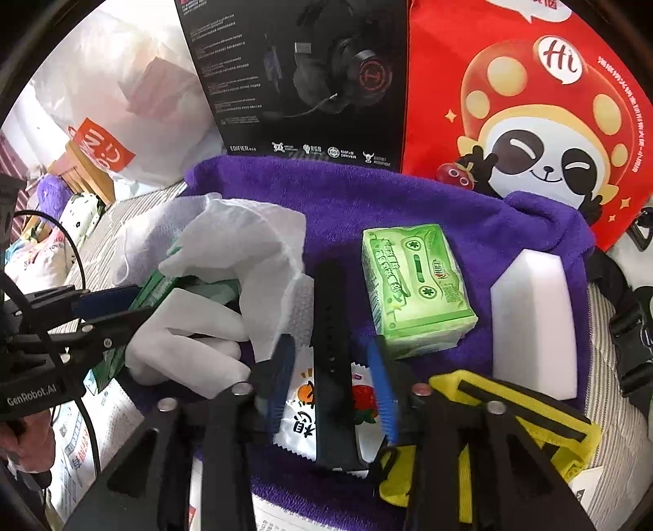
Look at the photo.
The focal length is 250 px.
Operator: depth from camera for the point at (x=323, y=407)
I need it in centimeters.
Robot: 12.4
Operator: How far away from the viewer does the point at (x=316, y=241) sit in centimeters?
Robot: 18.5
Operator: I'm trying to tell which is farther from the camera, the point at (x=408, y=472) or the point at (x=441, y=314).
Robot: point at (x=441, y=314)
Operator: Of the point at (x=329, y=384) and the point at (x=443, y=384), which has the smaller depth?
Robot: point at (x=443, y=384)
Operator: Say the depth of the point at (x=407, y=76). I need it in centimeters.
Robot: 13.0
